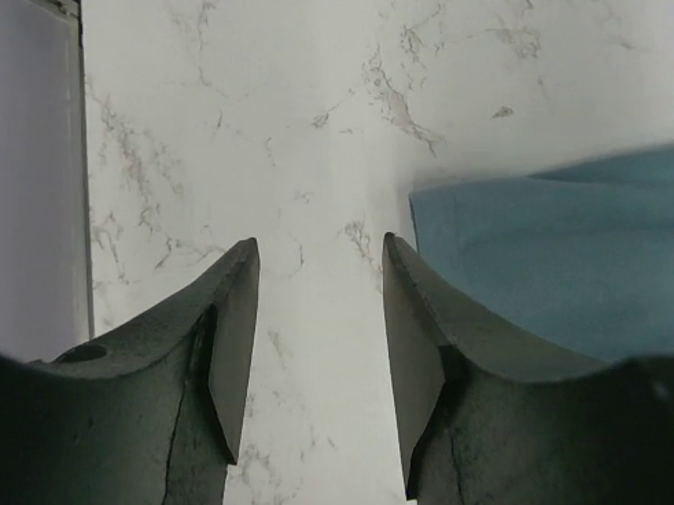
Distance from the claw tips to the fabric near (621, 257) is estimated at 21.7 cm.
